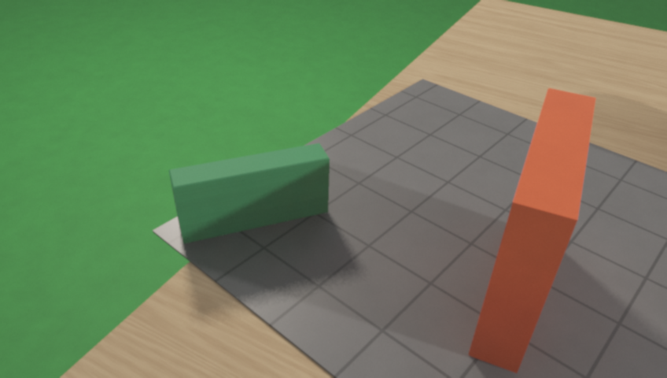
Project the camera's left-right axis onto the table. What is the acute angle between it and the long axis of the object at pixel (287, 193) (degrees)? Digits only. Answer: 21
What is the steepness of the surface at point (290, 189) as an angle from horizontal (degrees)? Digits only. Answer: 90
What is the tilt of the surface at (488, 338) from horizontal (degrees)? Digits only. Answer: 90
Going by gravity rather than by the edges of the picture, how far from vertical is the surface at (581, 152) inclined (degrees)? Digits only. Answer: 90
